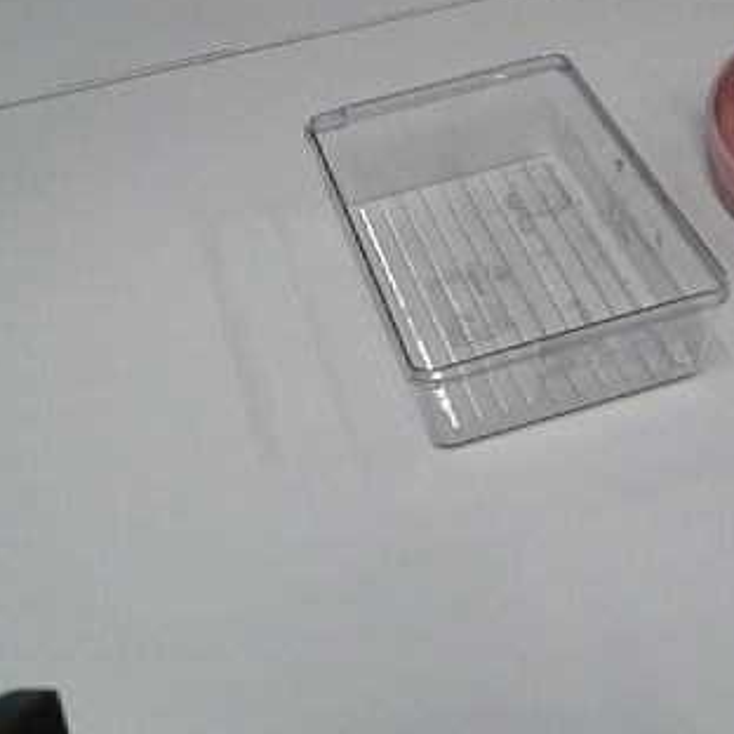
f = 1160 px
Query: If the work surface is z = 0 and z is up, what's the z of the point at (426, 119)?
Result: 33 mm.
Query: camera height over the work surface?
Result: 356 mm.
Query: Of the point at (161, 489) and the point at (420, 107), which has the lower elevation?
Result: The point at (161, 489).
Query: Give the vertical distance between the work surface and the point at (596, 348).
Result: 33 mm.
